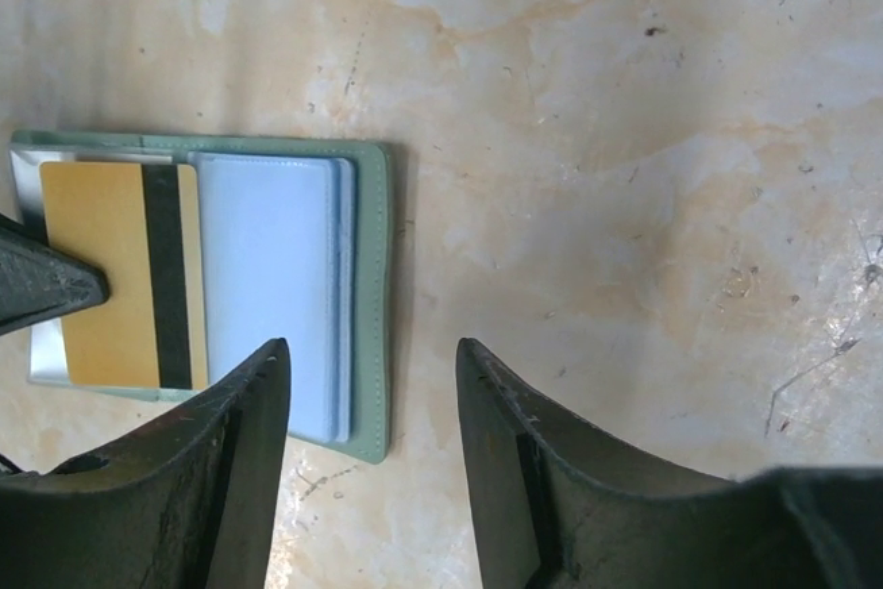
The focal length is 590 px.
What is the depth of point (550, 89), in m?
0.152
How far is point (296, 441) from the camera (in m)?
0.215
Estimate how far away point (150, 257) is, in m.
0.210
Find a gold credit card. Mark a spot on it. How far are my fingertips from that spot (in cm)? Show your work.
Where the fingertips would meet: at (373, 349), depth: about 14.9 cm
Gold credit card: at (120, 207), depth: about 20.5 cm
Forward = object depth - fingertip depth = 20.5 - 14.9 = 5.6 cm
Right of the fingertips: about -9.1 cm
Down from the fingertips: about -4.2 cm
Total distance = sqrt(forward^2 + right^2 + down^2) = sqrt(5.6^2 + (-9.1)^2 + (-4.2)^2) = 11.5 cm
